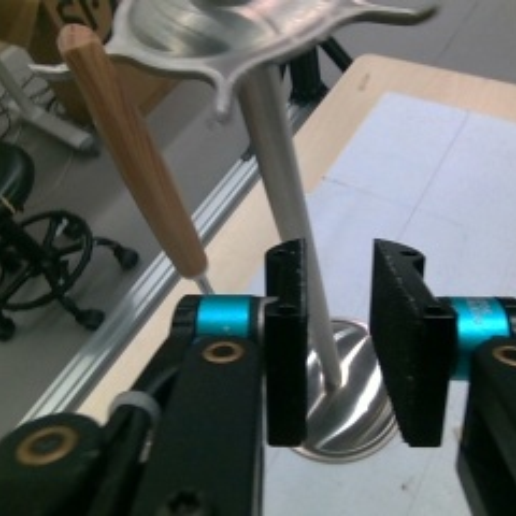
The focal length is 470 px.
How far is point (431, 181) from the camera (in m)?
0.596
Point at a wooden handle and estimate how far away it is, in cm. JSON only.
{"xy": [121, 130], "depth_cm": 16.8}
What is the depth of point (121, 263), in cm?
134.2
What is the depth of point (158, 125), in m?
1.704
